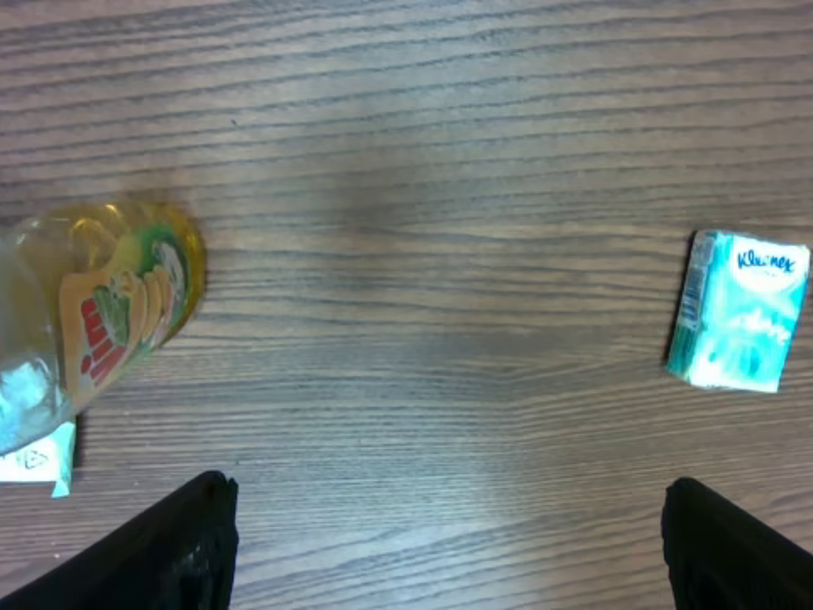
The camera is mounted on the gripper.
3D distance between the bottle near column 65, row 293 and the teal packet near column 746, row 280	0.265 meters
distance from camera to the bottle near column 65, row 293	0.146 meters
required jaw opening for the teal packet near column 746, row 280	0.054 meters
